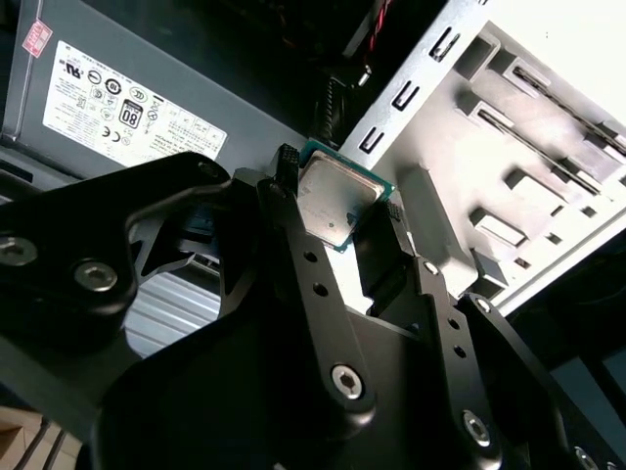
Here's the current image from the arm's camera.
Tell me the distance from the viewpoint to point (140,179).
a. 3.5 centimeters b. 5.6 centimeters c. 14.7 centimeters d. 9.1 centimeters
d. 9.1 centimeters
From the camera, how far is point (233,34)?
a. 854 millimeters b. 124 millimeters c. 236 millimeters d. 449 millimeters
c. 236 millimeters
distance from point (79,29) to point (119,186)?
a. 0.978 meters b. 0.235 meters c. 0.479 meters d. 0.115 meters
d. 0.115 meters
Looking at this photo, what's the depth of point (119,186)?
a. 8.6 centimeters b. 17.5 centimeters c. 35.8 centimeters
a. 8.6 centimeters
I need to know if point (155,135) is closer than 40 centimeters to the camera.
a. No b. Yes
b. Yes
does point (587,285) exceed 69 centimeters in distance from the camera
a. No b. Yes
b. Yes
